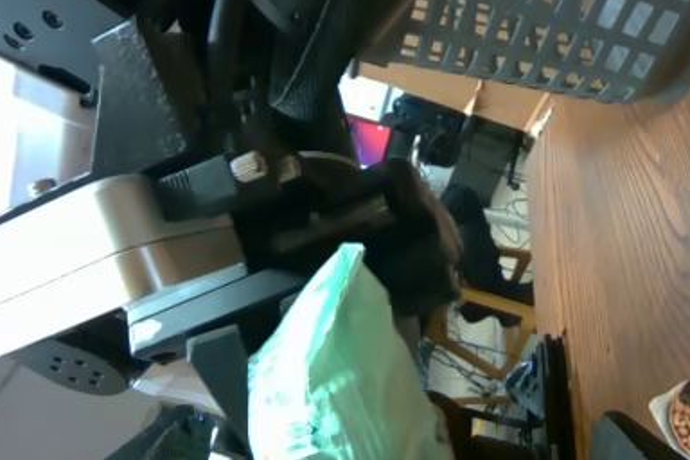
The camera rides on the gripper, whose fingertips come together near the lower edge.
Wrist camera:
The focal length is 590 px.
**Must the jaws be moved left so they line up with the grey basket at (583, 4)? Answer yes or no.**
No.

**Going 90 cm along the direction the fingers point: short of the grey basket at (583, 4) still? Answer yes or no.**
No.

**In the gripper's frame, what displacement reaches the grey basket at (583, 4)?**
12.4 cm right, then 3.9 cm up, then 40.0 cm forward.

